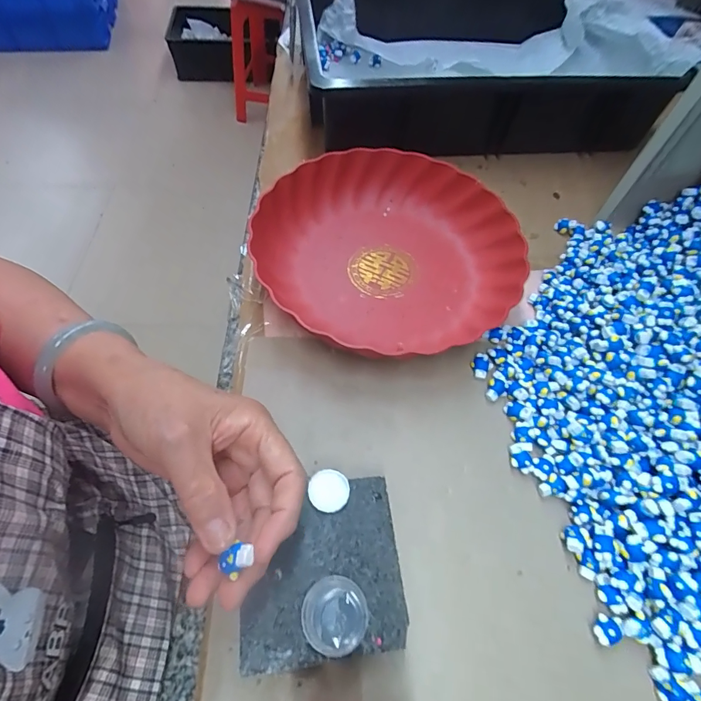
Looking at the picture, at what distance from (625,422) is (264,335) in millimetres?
296

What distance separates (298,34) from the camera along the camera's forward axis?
58.2 centimetres

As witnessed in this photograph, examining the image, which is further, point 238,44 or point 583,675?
point 238,44

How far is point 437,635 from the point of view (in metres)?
0.248

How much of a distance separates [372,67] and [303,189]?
369 mm

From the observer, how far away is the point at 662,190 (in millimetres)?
389

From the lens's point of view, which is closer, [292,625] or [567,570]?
[292,625]

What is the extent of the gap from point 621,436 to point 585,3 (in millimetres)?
676

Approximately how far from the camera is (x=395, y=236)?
44.3 centimetres

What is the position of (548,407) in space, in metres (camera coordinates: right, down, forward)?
(0.155, 0.045, 0.311)

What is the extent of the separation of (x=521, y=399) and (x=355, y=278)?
0.614 ft

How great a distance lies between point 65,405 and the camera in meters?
0.254

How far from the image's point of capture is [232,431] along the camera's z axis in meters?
0.212

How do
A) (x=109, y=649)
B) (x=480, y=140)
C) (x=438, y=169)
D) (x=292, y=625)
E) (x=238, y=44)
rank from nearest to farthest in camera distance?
(x=292, y=625) → (x=109, y=649) → (x=438, y=169) → (x=480, y=140) → (x=238, y=44)

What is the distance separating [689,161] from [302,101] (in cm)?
45.8

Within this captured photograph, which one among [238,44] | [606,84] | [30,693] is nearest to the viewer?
[30,693]

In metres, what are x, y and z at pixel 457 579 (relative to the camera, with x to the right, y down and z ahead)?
(0.071, 0.153, 0.265)

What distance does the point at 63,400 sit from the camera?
0.251 metres

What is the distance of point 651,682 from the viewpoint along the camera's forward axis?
0.242m

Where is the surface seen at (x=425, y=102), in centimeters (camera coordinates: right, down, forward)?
(8.9, -29.2, 47.0)

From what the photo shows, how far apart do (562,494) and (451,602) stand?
0.365 feet

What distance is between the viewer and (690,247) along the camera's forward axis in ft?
1.196

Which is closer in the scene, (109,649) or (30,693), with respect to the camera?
(30,693)
